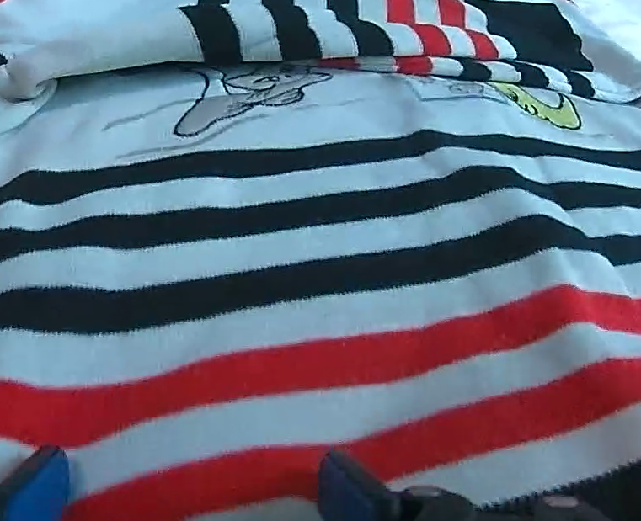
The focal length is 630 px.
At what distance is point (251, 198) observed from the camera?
22.3cm

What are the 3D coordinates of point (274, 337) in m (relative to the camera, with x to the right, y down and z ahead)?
(-0.013, 0.022, 0.178)

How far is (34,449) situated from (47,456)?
0.01 m

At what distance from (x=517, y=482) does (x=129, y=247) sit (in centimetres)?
13.8

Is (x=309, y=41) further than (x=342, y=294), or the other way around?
(x=309, y=41)

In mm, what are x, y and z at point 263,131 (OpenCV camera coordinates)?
(-23, -53, 255)

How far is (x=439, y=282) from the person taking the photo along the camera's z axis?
8.18 inches

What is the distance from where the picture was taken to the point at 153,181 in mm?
223

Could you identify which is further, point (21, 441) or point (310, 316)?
point (310, 316)

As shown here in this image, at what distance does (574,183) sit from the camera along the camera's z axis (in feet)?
0.89

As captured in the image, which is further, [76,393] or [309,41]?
[309,41]

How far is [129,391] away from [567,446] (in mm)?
124

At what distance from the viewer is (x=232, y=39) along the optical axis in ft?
0.88

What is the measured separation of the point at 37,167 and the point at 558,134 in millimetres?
248

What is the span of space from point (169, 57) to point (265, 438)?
18.2 cm

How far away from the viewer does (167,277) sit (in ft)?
0.62

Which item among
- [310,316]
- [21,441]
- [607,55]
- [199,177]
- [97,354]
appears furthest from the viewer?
[607,55]

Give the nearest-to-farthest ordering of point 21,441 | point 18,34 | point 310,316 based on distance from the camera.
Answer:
1. point 21,441
2. point 310,316
3. point 18,34

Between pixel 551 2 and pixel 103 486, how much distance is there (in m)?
0.42

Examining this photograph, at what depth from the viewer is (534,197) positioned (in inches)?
9.61

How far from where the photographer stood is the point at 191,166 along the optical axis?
0.23 m

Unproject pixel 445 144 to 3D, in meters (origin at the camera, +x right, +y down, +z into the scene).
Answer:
(0.055, -0.050, 0.266)

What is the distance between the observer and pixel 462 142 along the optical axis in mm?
272
